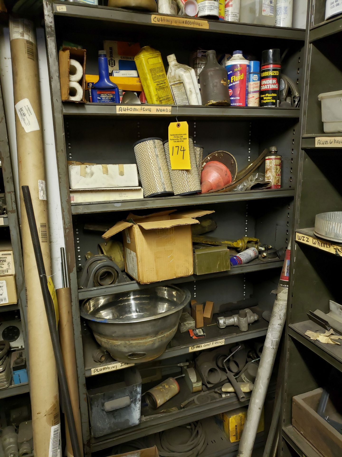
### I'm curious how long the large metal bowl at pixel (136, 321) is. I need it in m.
Around 0.39 meters

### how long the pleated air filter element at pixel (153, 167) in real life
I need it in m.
Around 0.23 meters

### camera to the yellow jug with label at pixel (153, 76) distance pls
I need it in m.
Around 1.53 meters

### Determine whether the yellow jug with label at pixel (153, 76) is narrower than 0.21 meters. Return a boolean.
True

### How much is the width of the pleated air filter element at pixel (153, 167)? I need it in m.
Around 0.11 meters

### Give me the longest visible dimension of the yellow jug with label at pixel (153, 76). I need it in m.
Around 0.24 meters

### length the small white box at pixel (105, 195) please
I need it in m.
Around 0.28 meters

